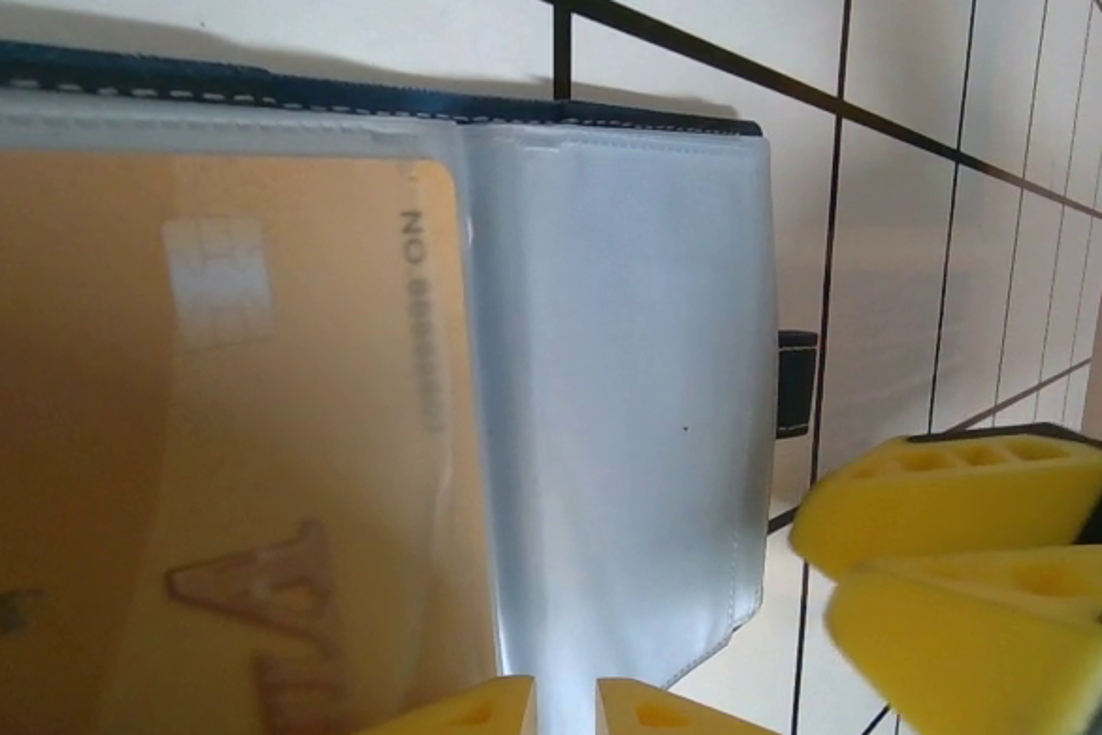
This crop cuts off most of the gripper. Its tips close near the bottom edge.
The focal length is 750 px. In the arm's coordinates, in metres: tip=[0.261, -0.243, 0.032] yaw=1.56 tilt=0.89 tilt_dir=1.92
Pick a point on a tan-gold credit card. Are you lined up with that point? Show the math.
Tan-gold credit card: pixel (223, 566)
Spot straight below the gripper: (486, 674)
Gap right in the picture ≈ -0.035 m
Gap up in the picture ≈ 0.026 m
Picture right, in the arm's axes = (cos(yaw), sin(yaw)) = (cos(1.56), sin(1.56)) = (0.011, 1.000)
Picture up, in the arm's axes = (-sin(yaw), cos(yaw)) = (-1.000, 0.011)
Move = gap right · picture right + gap up · picture up = -0.035 · (0.011, 1.000) + 0.026 · (-1.000, 0.011) = (-0.026, -0.035) m
New position = tip + move = (0.261, -0.243) + (-0.026, -0.035) = (0.235, -0.278) m
Distance to move = √((-0.026)² + (-0.035)²) = 0.044 m
Lined up (within 0.02 m)? 0.044 ≥ 0.02, so no
